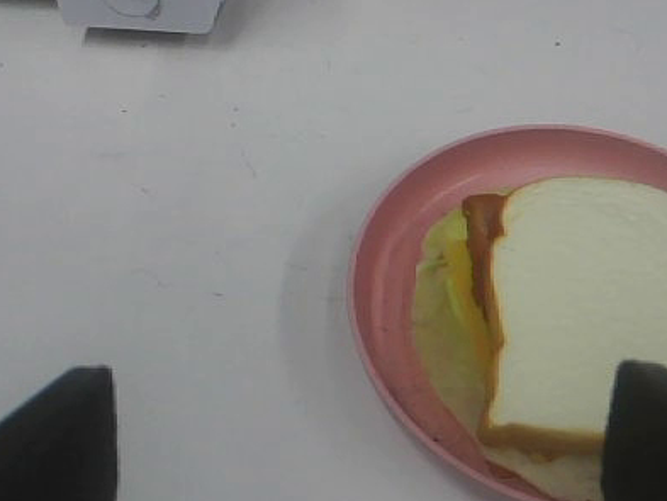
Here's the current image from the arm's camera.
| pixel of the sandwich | (591, 308) |
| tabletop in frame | 1. |
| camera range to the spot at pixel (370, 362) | 37.0 cm. |
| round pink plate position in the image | (396, 257) |
